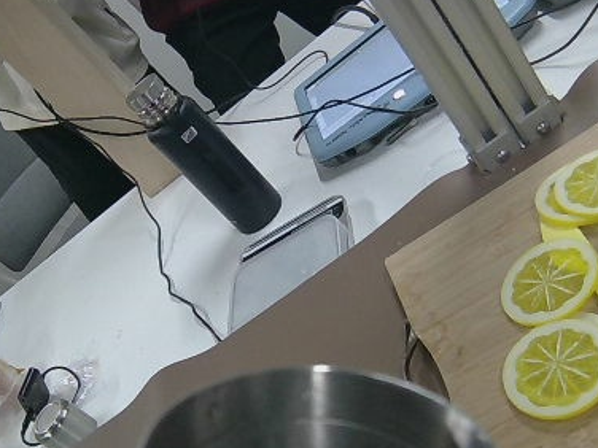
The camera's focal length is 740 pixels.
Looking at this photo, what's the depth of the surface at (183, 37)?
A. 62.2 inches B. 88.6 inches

A

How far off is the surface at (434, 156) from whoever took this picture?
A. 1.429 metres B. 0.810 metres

B

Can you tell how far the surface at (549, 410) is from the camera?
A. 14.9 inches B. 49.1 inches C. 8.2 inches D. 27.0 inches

A

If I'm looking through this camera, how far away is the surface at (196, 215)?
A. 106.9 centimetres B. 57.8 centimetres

A

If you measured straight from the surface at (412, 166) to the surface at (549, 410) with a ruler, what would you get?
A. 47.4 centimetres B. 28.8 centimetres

A

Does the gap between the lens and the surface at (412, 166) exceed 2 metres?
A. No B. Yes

A

